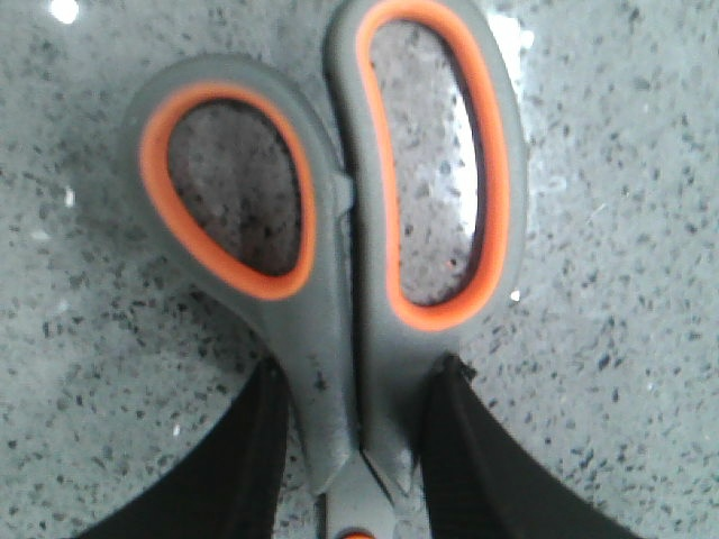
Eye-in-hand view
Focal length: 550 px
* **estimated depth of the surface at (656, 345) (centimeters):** 13
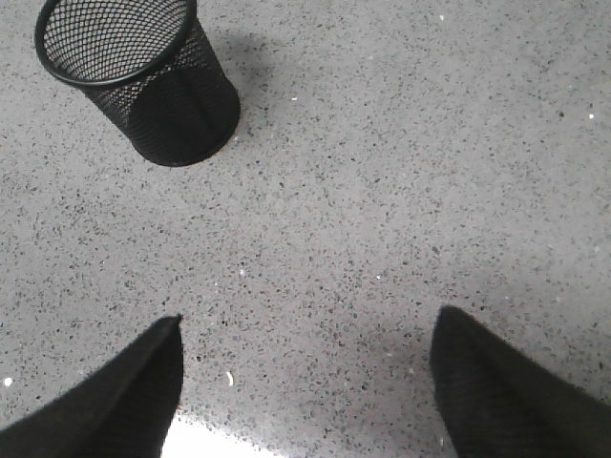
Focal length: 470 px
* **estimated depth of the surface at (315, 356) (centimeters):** 26
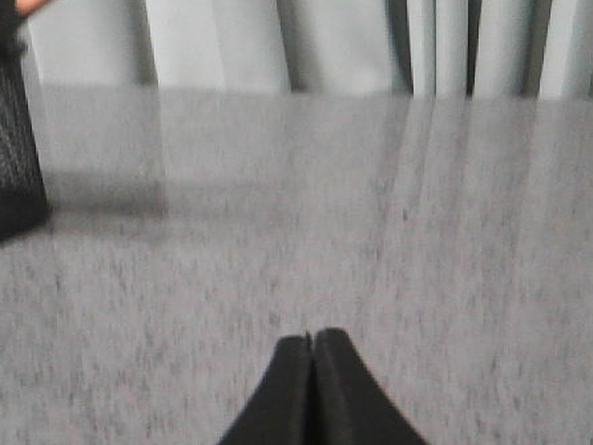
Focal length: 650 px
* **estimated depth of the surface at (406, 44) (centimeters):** 62
